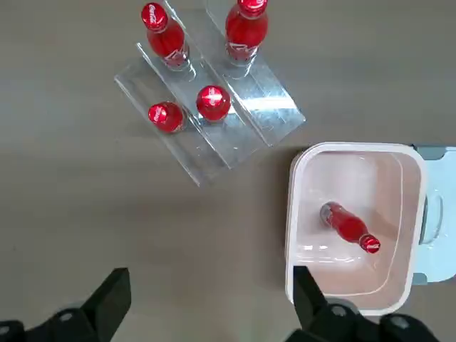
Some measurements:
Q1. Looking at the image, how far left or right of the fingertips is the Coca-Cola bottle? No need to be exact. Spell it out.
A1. two hundred thirty-two millimetres to the right

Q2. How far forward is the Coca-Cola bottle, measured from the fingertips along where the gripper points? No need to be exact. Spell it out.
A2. three hundred fifty-four millimetres

